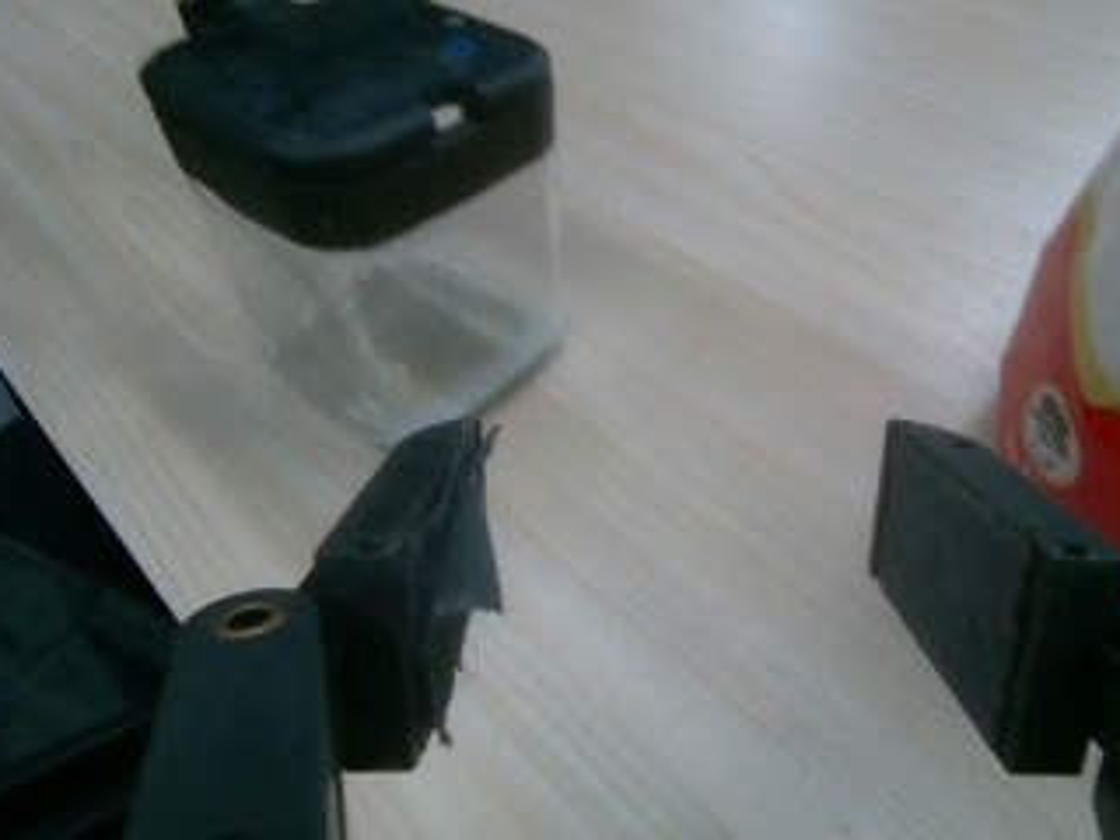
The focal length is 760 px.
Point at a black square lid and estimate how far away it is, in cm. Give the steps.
Location: (348, 110)
Opposite edges: (162, 124), (551, 124)
Apparent size = 551 - 162 = 389 px
Real size ≈ 8.6 cm
Distance from the camera = focal length · real size / apparent size = 760 · 8.6 / 389 = 16.8 cm
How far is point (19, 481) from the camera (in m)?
0.285
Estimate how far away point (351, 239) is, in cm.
15.6
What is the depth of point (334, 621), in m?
0.068
